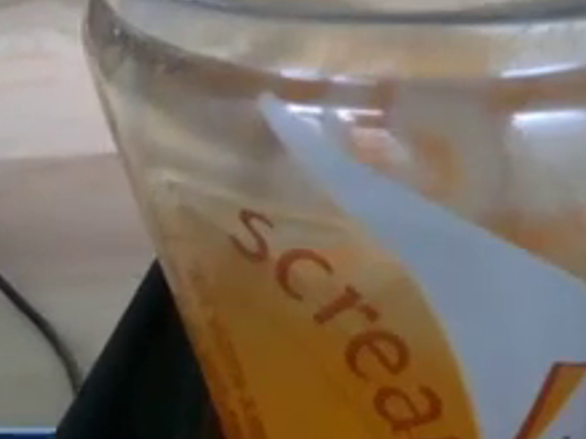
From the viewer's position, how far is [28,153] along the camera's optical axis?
1.878 ft

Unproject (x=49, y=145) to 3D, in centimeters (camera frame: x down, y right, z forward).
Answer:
(-4.6, -15.2, 56.5)

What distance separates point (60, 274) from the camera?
439 mm

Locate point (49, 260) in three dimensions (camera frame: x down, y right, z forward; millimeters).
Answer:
(22, -122, 452)

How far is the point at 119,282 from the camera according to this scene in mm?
422

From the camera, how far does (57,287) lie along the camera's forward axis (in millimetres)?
430

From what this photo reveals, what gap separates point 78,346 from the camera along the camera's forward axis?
0.39 metres

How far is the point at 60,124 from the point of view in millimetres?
556

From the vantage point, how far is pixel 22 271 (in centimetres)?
45.1

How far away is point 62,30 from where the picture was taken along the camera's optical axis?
0.52m

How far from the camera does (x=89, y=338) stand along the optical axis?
1.268ft
